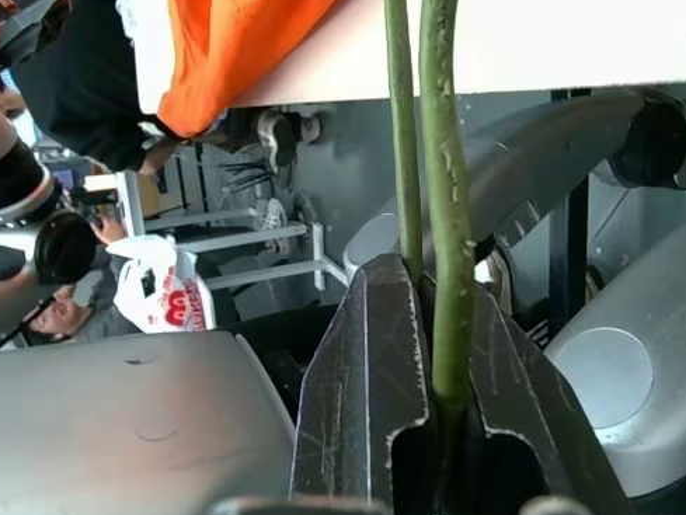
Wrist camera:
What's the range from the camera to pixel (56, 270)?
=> 0.424 meters
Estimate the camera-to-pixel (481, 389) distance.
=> 0.061 meters
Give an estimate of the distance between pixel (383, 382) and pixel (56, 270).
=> 0.423 meters
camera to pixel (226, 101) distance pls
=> 0.338 meters
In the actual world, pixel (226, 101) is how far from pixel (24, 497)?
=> 0.227 meters
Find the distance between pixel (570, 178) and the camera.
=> 0.515 meters
